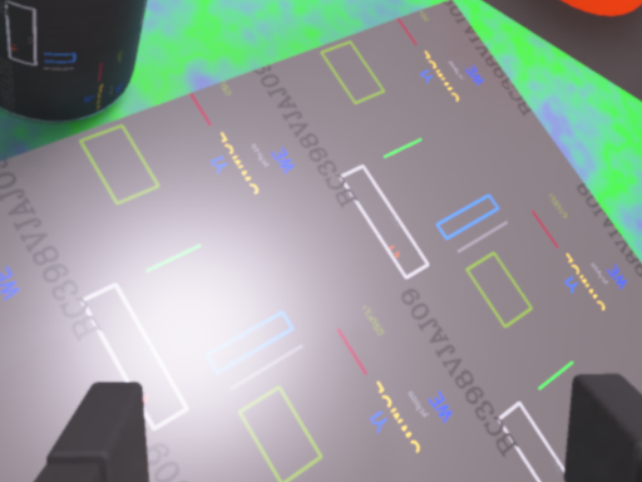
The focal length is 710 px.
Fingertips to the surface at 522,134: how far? about 6.5 inches
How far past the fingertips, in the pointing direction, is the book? about 3.2 inches
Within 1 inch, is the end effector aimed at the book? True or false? true
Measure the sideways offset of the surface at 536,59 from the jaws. right 3.7 inches
